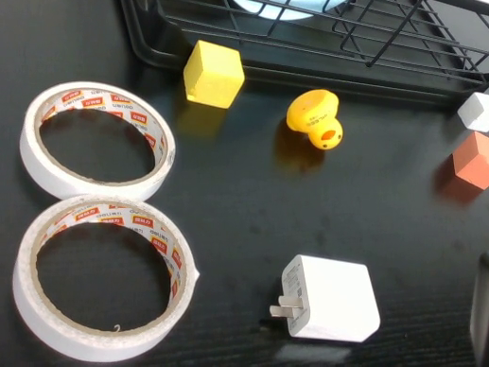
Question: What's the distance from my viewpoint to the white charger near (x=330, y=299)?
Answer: approx. 0.349 meters

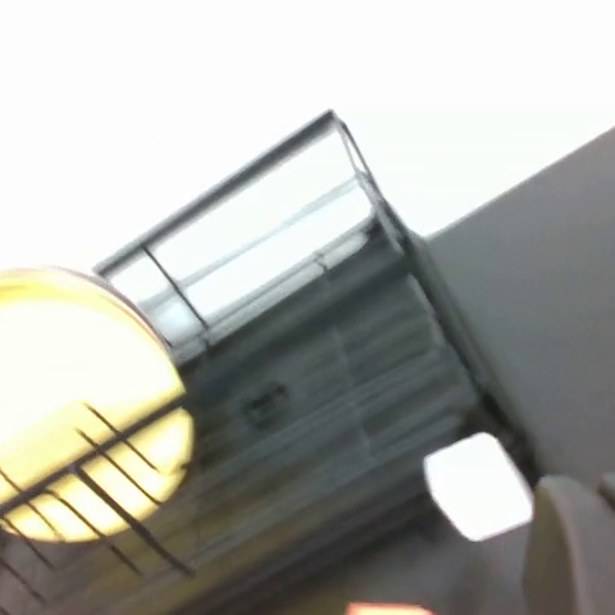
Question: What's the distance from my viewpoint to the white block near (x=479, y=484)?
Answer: approx. 0.393 meters

